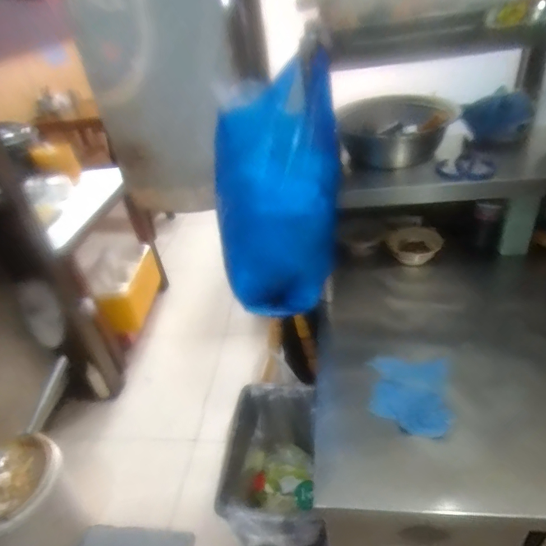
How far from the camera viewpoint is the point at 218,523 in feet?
4.46

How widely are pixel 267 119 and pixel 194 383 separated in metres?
1.47

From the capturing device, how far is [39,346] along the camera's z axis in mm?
1614

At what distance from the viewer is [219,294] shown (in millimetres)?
2438

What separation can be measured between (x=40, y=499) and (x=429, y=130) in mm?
1394

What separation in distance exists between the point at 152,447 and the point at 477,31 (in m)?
1.51

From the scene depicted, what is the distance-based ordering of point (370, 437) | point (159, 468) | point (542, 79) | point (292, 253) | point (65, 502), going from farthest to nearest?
point (159, 468)
point (65, 502)
point (542, 79)
point (292, 253)
point (370, 437)

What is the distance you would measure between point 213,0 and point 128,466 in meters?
1.47

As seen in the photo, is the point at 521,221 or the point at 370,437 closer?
the point at 370,437

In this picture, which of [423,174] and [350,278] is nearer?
[423,174]

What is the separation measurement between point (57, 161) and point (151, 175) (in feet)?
3.76

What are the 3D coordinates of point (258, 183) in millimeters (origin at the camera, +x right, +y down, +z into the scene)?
(-28, -172, 807)

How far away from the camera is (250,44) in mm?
1137

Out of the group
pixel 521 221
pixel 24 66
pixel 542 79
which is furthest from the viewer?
pixel 24 66

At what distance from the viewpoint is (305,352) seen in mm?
1443

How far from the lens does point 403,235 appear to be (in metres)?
1.17

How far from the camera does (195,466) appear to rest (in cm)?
147.8

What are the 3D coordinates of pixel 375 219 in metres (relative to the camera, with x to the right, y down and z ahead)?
(0.279, -0.146, 1.146)

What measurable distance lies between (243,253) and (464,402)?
51.9cm

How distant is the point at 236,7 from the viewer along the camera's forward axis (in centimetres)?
103.8

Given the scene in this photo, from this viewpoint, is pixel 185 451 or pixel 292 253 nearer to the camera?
pixel 292 253

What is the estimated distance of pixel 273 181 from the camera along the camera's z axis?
2.592 ft

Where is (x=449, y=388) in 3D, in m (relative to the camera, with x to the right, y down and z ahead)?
(0.344, 0.226, 0.821)
